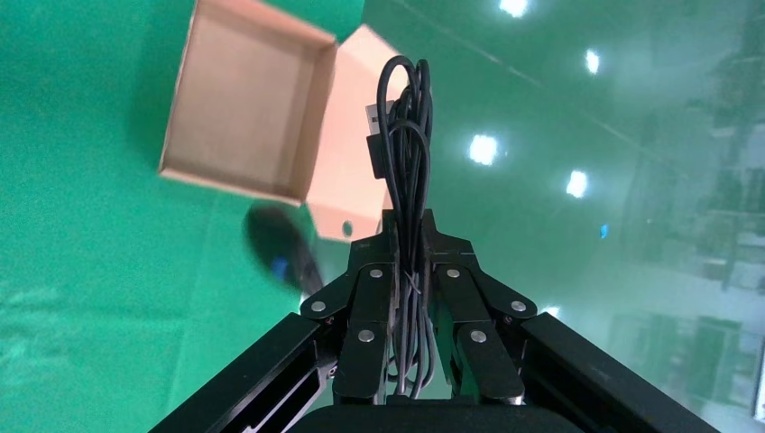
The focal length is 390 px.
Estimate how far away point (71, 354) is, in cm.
44.5
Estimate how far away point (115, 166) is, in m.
0.452
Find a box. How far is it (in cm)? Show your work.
Pixel: (266, 134)
Edges: (270, 198), (310, 25)
Size in pixels = √((310 - 270)² + (198 - 25)²) = 178 px
Physical size ≈ 24.2 cm
Distance = focal length · physical size / size in pixels = 390 · 24.2 / 178 = 53.0 cm
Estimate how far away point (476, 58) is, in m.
0.749
